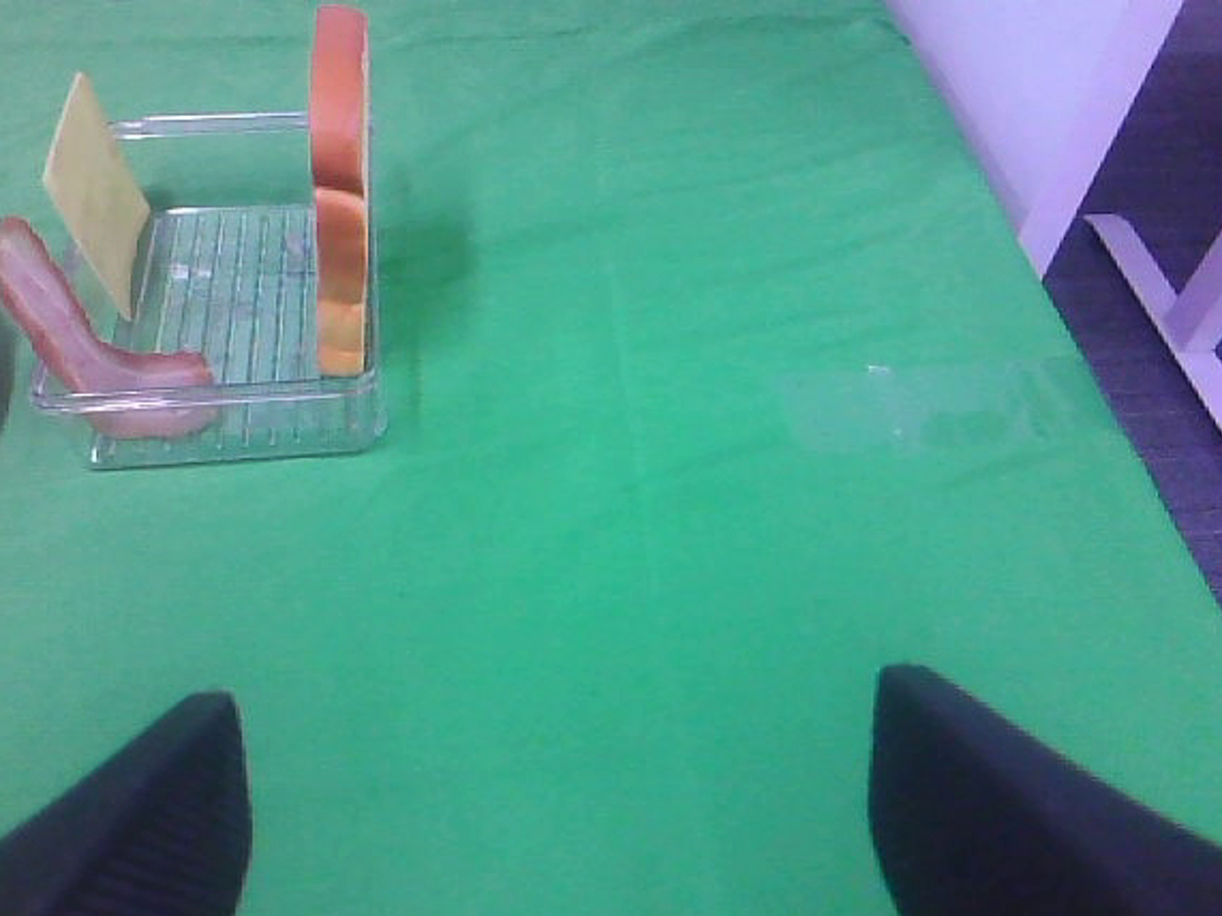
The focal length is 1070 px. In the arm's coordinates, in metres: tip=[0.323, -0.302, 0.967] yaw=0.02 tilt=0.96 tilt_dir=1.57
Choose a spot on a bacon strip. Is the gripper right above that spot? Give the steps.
Bacon strip: at (33, 287)
Spot straight below the gripper: below the image
Gap right in the image ~ -0.185 m
Gap up in the image ~ 0.253 m
Image right, in the arm's axes = (cos(yaw), sin(yaw)) = (cos(0.02), sin(0.02)) = (1.000, 0.020)
Image up, in the arm's axes = (-sin(yaw), cos(yaw)) = (-0.020, 1.000)
Move = gap right * image right + gap up * image up = -0.185 * (1.000, 0.020) + 0.253 * (-0.020, 1.000) = (-0.190, 0.249) m
New position = tip + move = (0.323, -0.302) + (-0.190, 0.249) = (0.133, -0.053) m
Distance to move = sqrt((-0.190)**2 + 0.249**2) = 0.313 m
Lined up (within 0.02 m)? 0.313 >= 0.02, so no
